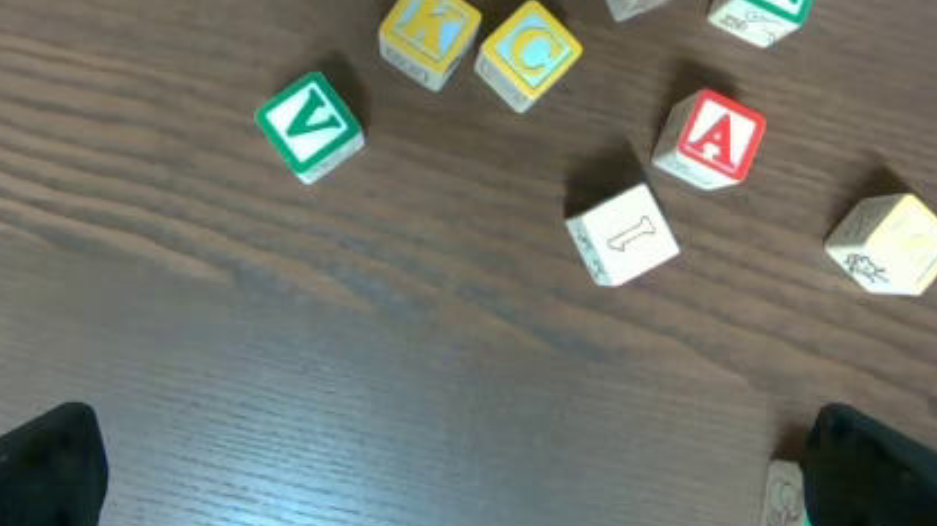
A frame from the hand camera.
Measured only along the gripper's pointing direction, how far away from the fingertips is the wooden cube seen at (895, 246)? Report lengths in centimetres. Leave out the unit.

17.6

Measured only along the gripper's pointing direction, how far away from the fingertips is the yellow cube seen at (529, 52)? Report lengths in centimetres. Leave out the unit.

20.7

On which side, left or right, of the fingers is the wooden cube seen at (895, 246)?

right

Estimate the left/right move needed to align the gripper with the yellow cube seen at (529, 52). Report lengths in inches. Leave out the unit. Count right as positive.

+1.2

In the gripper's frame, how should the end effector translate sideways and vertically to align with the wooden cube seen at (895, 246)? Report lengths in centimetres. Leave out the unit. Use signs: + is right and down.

[+17.6, +7.3]

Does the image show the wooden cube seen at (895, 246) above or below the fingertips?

above

